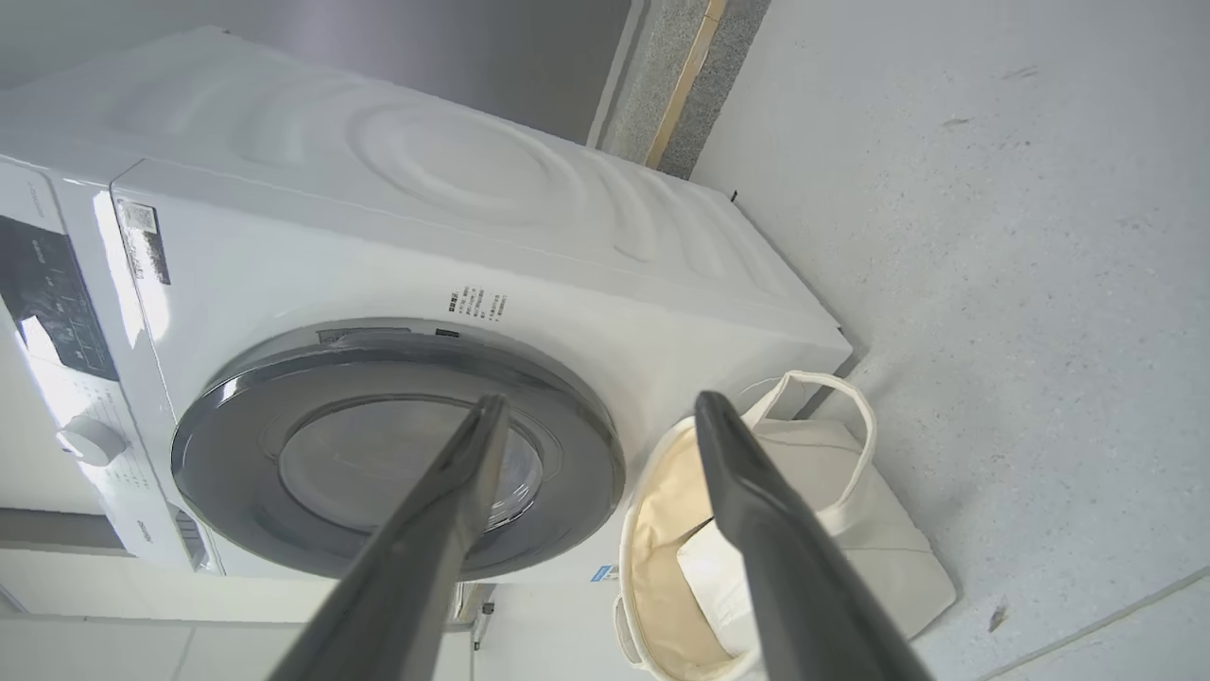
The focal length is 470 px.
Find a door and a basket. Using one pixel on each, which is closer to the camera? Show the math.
Door: pixel (217, 473), depth: about 48.0 cm
Basket: pixel (889, 540), depth: about 42.0 cm
Compare the depths: 42.0 < 48.0
Answer: basket
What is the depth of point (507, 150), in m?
0.607
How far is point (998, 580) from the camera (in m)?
0.398
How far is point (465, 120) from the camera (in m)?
0.637
